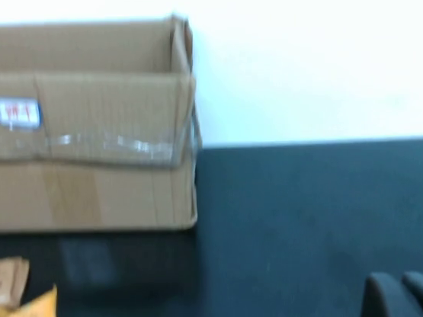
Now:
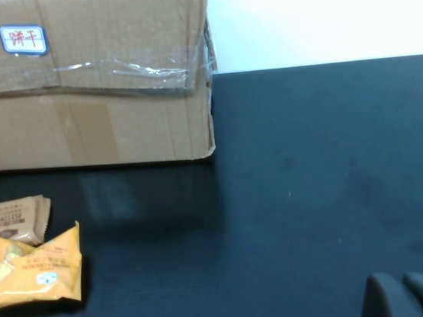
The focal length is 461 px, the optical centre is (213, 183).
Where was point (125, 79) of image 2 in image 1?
[113, 153]
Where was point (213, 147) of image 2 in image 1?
[195, 217]
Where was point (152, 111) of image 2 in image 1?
[136, 182]
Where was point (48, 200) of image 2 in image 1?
[27, 263]
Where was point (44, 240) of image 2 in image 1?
[20, 304]
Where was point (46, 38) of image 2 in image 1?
[41, 112]
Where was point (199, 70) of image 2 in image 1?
[185, 148]
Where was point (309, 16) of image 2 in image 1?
[289, 97]
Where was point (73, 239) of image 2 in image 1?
[50, 307]
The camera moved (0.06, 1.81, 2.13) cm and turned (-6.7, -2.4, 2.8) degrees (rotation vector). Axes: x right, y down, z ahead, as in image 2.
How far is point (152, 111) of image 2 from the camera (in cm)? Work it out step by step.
In image 1: (136, 182)
Lens distortion: small
With the camera's turn undone = (136, 182) rotated by (6.7, 2.4, -2.8) degrees = (154, 131)
Disparity in y = 131 - 111 = 20 px
Pixels from centre = 131 - 183 = -52 px
Depth = (focal length · move down - pixels from centre · move ahead) / disparity = (461 · 1.81 - (-52) · 2.13) / 20 = (834.41 - (-110.76)) / 20 = 945.17 / 20 = 47.3 cm
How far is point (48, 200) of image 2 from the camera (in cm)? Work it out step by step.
In image 1: (27, 263)
Lens distortion: small
With the camera's turn undone = (27, 263) rotated by (6.7, 2.4, -2.8) degrees = (54, 216)
Disparity in y = 216 - 200 = 16 px
Pixels from centre = 216 - 183 = 33 px
Depth = (focal length · move down - pixels from centre · move ahead) / disparity = (461 · 1.81 - 33 · 2.13) / 16 = (834.41 - 70.29) / 16 = 764.12 / 16 = 47.8 cm
